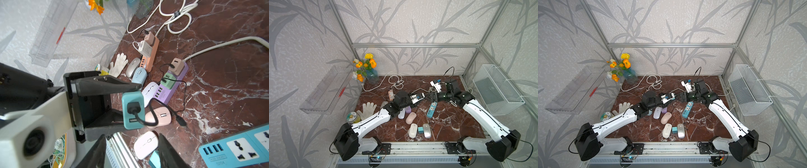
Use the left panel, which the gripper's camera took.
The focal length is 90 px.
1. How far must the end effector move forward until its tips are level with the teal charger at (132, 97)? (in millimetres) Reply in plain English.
The remaining forward travel before the fingers are even with the teal charger at (132, 97) is 28 mm.
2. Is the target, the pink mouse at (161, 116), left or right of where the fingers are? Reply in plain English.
To center on the pink mouse at (161, 116), the arm must translate right.
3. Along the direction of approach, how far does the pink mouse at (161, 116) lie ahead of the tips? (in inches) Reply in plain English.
The approach depth from the fingertips to the pink mouse at (161, 116) is about 7.3 in.
